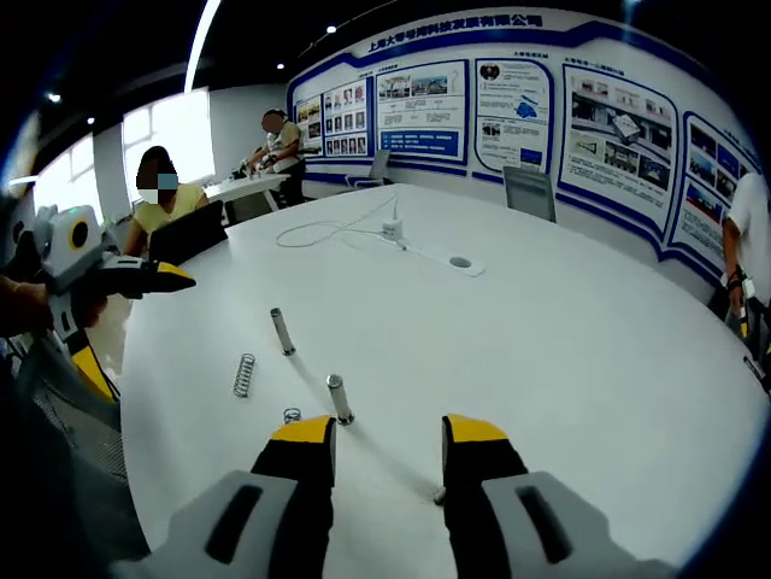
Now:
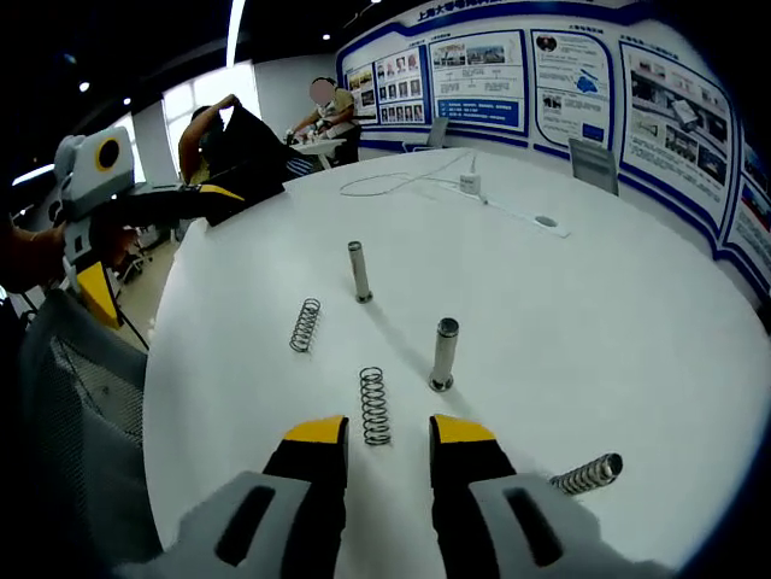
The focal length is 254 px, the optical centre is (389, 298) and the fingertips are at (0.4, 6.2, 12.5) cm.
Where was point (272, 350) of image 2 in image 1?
[220, 396]
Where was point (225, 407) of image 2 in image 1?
[191, 441]
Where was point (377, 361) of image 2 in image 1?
[300, 402]
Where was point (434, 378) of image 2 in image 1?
[338, 415]
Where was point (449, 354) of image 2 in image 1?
[341, 399]
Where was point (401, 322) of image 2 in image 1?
[318, 370]
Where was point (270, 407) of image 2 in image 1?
[225, 441]
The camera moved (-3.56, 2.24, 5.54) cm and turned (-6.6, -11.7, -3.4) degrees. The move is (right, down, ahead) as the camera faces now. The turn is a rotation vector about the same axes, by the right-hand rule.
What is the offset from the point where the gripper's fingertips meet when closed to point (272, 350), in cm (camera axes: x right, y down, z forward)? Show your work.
In image 1: (220, 396)
Lens distortion: too large to triangulate
Depth ≈ 19.7 cm
Right of the camera ≈ -10.0 cm
Down from the camera ≈ 4.4 cm
Offset = (right, down, depth) − fingertips = (-10.0, 4.4, 19.7) − (0.4, 6.2, 12.5) = (-10.4, -1.8, 7.2) cm
Between the fingers? no
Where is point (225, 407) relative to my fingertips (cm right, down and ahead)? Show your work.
In image 1: (191, 441)
Lens distortion: too large to triangulate
Depth ≈ 15.4 cm
Right of the camera ≈ -12.7 cm
Down from the camera ≈ 8.4 cm
Offset = (right, down, depth) − fingertips = (-12.7, 8.4, 15.4) − (0.4, 6.2, 12.5) = (-13.1, 2.2, 2.9) cm
Between the fingers? no
